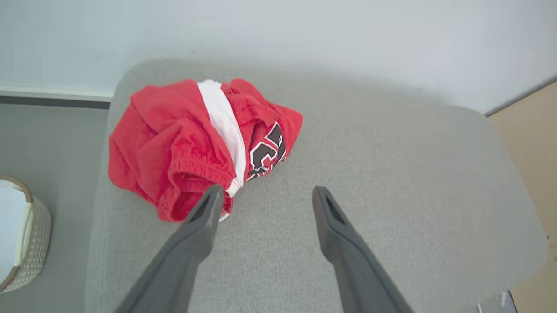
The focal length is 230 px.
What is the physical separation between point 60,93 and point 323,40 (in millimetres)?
672

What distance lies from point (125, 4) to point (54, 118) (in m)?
0.408

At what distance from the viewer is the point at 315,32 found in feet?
1.569

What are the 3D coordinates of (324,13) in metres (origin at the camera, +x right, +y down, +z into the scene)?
(0.085, -0.265, 0.446)

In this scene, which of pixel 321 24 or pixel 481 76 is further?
pixel 481 76

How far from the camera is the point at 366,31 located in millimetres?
478

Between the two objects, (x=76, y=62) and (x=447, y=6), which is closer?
(x=447, y=6)

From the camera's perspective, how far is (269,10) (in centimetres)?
43.9

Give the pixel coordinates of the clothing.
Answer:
[183,140]

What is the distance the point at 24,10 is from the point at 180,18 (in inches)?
11.41

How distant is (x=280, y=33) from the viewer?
1.572 feet

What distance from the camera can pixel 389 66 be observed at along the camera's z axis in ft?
1.808

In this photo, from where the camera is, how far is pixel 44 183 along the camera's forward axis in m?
0.496

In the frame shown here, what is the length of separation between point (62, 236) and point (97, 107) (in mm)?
358

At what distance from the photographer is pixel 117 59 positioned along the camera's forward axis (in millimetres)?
507

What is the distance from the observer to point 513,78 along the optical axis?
59.2cm

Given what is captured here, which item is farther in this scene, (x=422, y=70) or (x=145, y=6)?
(x=422, y=70)

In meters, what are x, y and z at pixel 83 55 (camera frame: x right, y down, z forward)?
(-0.429, -0.222, 0.491)

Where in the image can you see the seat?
(394, 178)
